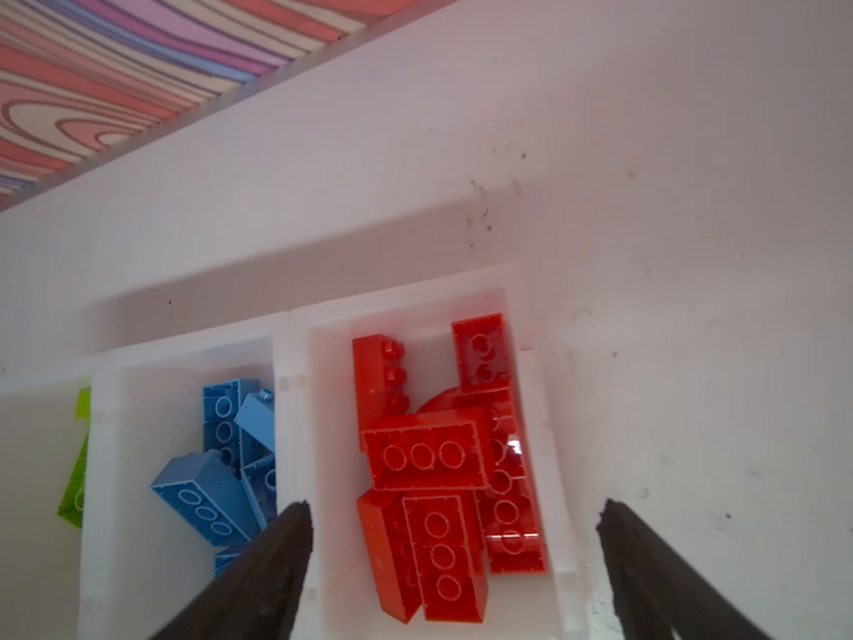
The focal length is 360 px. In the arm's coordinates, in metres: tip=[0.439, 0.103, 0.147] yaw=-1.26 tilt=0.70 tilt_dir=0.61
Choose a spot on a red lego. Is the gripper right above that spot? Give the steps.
Red lego: at (378, 354)
Going straight down, the gripper lands at: (491, 462)
Offset right in the picture ~ -0.068 m
Offset up in the picture ~ 0.053 m
Picture right, in the arm's axes = (cos(yaw), sin(yaw)) = (cos(-1.26), sin(-1.26)) = (0.306, -0.952)
Picture up, in the arm's axes = (-sin(yaw), cos(yaw)) = (0.952, 0.306)
Move = offset right * picture right + offset up * picture up = -0.068 * (0.306, -0.952) + 0.053 * (0.952, 0.306) = (0.030, 0.081) m
Target = tip + move = (0.439, 0.103) + (0.030, 0.081) = (0.469, 0.184) m
Distance to move = sqrt(0.030**2 + 0.081**2) = 0.086 m
Lined up (within 0.02 m)? 0.086 >= 0.02, so no
